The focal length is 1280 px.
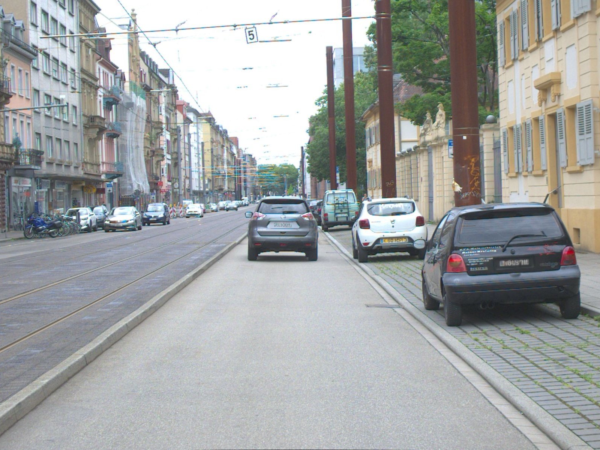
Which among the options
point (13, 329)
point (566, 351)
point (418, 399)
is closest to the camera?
point (418, 399)

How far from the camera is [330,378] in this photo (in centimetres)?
1098

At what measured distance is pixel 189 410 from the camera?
30.6 feet

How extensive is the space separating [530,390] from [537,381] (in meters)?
0.51

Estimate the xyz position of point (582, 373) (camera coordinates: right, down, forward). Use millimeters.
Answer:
(2373, 1238, 10822)

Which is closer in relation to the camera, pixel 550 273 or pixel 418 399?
pixel 418 399

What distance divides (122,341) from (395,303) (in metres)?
6.60

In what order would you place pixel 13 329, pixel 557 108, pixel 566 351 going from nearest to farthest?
1. pixel 566 351
2. pixel 13 329
3. pixel 557 108

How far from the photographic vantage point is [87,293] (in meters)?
20.3

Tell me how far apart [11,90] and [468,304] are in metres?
58.6

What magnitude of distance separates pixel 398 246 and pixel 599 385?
2112 cm

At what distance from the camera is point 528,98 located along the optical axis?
36.4m

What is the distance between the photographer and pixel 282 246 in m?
32.4

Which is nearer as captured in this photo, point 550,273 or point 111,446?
point 111,446

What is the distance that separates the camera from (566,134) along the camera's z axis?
3114 centimetres

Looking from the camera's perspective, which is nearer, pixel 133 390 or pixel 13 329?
pixel 133 390

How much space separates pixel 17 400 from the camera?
29.8ft

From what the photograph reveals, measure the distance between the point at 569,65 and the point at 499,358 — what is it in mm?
18722

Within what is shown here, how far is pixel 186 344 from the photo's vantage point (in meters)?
13.6

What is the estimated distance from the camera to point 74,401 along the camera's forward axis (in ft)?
31.9

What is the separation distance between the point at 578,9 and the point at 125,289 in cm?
1332

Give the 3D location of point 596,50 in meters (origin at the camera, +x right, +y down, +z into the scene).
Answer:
(6.26, -3.66, 27.16)

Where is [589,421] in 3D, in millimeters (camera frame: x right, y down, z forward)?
(1942, 1312, 8644)
